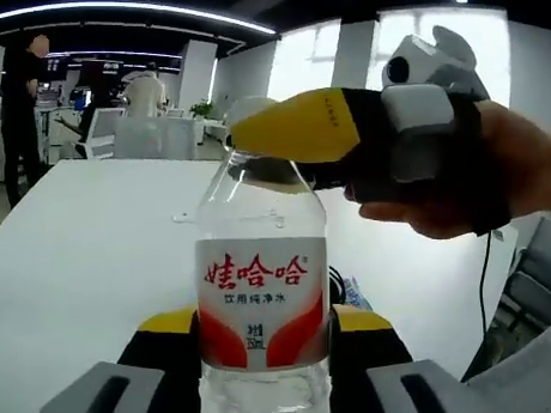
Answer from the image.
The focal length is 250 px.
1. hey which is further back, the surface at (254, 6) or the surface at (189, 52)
the surface at (189, 52)
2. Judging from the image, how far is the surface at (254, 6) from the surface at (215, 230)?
180.7 inches
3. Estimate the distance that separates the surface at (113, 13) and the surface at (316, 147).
219.2 inches
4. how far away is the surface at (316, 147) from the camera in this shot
3.7 inches
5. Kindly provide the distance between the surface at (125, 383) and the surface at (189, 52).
254.9 inches
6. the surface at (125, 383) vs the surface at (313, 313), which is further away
the surface at (313, 313)
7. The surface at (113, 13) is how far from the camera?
117.3 inches
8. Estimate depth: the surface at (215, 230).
3.6 inches
